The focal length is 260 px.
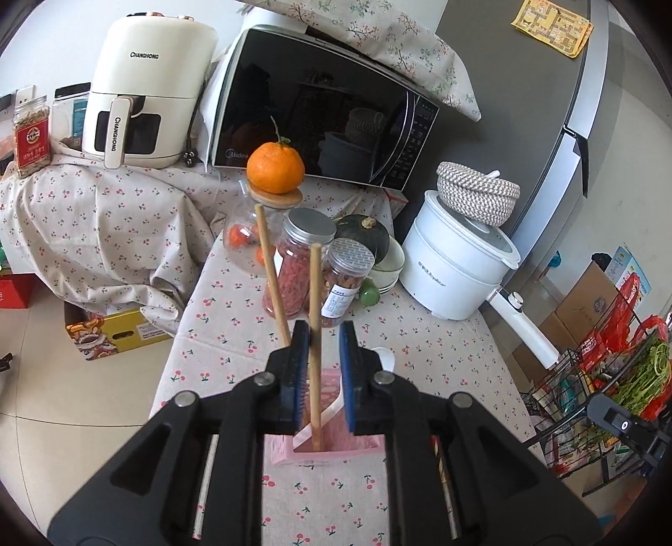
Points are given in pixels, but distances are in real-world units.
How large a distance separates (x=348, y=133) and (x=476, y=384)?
51.4 cm

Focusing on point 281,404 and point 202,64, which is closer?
point 281,404

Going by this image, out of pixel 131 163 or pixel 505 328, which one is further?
pixel 505 328

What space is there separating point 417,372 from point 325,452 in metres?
0.248

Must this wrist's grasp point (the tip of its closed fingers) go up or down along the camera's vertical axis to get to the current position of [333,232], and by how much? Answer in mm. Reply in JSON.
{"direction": "up", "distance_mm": 70}

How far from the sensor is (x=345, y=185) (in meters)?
0.587

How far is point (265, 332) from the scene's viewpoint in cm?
32.2

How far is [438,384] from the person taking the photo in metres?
0.338

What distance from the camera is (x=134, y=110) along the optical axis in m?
0.277

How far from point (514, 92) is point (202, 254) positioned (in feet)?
2.846

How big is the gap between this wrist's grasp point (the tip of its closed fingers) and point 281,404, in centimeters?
6.2

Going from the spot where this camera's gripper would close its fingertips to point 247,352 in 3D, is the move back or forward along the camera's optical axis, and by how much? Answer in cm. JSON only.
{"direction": "forward", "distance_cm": 15.8}

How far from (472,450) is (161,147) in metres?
0.520

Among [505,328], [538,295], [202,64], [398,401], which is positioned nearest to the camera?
[398,401]

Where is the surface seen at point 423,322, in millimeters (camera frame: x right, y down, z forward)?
(180, 107, 440)

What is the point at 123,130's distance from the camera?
0.255m

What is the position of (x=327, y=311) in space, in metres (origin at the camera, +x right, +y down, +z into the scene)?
(0.004, 0.063, 0.341)

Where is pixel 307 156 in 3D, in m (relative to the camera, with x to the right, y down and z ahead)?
(-0.031, -0.198, 0.449)

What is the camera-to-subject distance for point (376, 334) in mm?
384

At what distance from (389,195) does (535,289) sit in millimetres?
2240

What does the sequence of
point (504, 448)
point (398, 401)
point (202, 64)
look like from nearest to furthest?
point (504, 448) < point (398, 401) < point (202, 64)

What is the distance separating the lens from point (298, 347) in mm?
97

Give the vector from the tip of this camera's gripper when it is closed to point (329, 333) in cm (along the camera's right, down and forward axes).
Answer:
(0.6, 6.3, 22.7)

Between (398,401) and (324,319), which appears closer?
(398,401)

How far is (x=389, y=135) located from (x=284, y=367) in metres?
0.523

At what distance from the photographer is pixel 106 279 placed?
0.377 metres

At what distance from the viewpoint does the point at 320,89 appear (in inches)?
14.27
